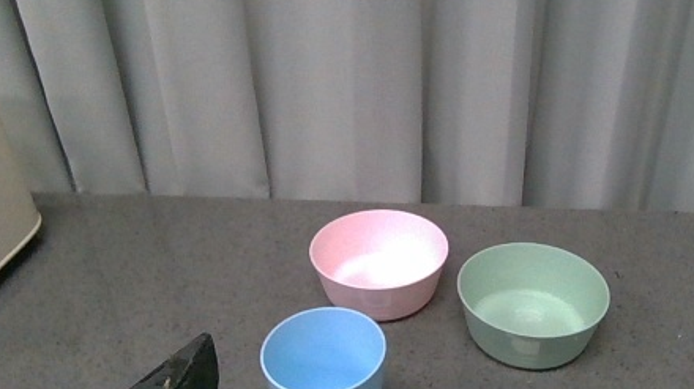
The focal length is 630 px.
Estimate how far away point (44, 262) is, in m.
0.60
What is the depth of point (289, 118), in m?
0.67
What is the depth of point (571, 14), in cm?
62.7
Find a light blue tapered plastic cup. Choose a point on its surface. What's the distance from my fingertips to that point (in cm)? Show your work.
Where the fingertips would meet: at (460, 351), depth: about 10.0 cm
Light blue tapered plastic cup: at (324, 353), depth: about 42.8 cm
Ahead = object depth - fingertip depth = 42.8 - 10.0 = 32.8 cm
Right of the fingertips: about -6.7 cm
Down from the fingertips: about 7.5 cm
Total distance = sqrt(ahead^2 + right^2 + down^2) = sqrt(32.8^2 + (-6.7)^2 + 7.5^2) = 34.3 cm
